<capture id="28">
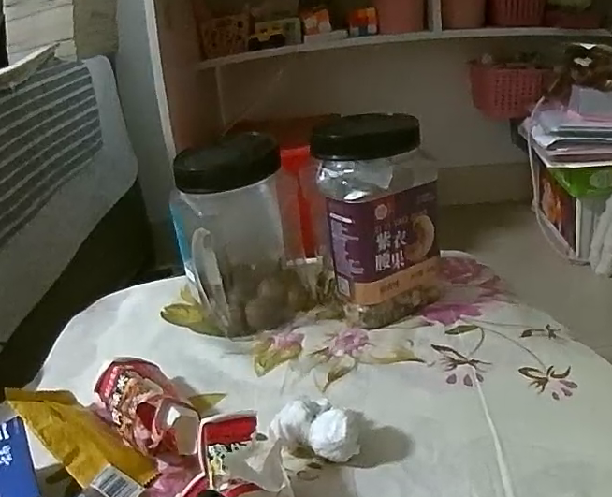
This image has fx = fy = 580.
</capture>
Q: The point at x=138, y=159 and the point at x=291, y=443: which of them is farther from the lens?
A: That would be the point at x=138, y=159.
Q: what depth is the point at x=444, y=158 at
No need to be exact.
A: It's about 137 cm away.
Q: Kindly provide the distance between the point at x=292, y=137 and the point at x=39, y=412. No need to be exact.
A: Straight line: 81 cm.
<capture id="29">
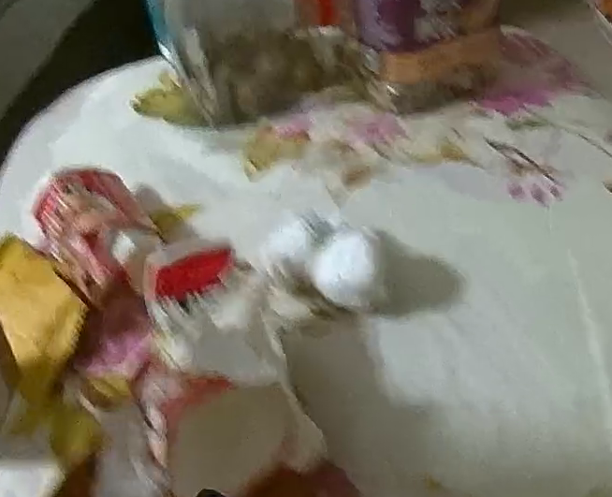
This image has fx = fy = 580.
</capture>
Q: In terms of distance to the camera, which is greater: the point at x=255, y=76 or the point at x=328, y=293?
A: Probably the point at x=255, y=76.
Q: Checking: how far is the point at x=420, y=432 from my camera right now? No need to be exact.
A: Estimated at 21 cm.
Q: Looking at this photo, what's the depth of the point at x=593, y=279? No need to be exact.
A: It's about 24 cm away.
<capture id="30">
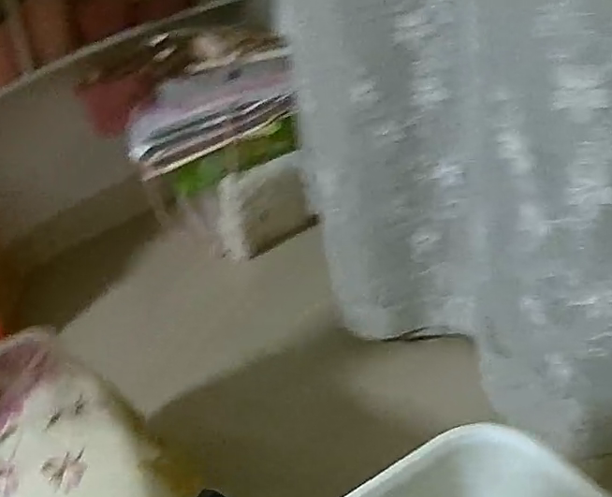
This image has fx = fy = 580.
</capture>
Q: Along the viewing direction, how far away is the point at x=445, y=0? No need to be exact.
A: Around 51 cm.
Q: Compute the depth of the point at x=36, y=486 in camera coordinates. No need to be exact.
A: Its depth is about 39 cm.
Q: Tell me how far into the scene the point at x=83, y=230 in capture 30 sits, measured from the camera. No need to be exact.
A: Estimated at 136 cm.
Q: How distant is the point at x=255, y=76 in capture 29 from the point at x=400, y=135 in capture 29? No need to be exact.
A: Somewhere around 12 cm.
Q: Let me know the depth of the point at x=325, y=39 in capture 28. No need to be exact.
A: I'd say 112 cm.
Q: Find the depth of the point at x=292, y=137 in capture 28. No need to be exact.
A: The point at x=292, y=137 in capture 28 sits about 111 cm away.
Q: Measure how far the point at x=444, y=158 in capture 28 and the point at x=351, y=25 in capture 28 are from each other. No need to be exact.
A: I'd say 42 cm.
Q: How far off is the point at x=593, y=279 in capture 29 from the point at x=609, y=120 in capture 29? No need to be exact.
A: Estimated: 15 cm.
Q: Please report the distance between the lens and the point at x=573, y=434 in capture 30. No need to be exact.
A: Its depth is about 50 cm.
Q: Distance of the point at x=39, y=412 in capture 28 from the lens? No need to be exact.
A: Estimated at 39 cm.
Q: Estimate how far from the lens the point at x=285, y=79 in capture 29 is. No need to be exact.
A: Its depth is about 39 cm.
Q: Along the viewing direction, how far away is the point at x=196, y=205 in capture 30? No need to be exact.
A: 118 cm.
